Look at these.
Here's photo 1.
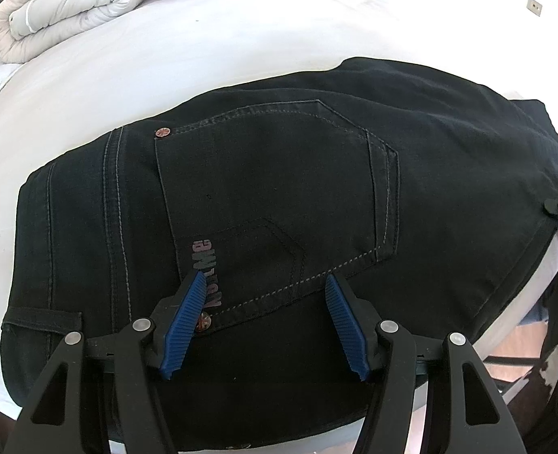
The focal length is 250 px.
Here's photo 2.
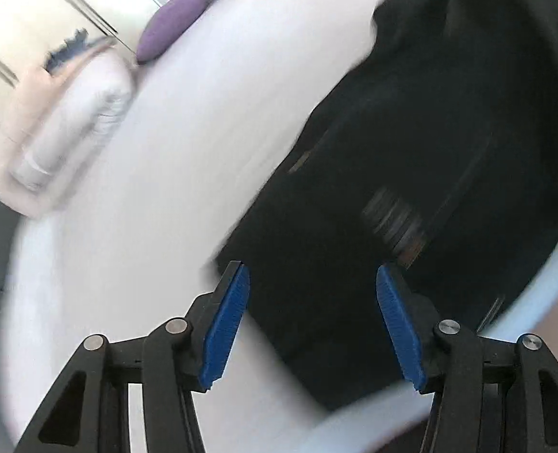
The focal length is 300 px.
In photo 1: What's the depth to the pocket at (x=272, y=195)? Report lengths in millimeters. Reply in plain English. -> It's about 131 mm away.
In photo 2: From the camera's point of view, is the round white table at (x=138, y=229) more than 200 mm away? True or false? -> true
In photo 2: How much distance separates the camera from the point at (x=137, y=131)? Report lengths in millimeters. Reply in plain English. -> The depth is 566 mm.
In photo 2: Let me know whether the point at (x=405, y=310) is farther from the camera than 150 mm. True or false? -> false
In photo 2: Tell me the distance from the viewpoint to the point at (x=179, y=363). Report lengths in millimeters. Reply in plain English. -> Somewhere near 71 mm.
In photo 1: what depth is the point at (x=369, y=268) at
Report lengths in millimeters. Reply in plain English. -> 124 mm from the camera.
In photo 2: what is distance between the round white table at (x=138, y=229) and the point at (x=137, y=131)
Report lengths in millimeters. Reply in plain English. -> My estimate is 278 mm.
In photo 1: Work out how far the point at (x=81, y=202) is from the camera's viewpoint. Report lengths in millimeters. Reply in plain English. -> That's 121 mm.
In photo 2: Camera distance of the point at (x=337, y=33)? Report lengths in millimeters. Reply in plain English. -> 325 mm or so.
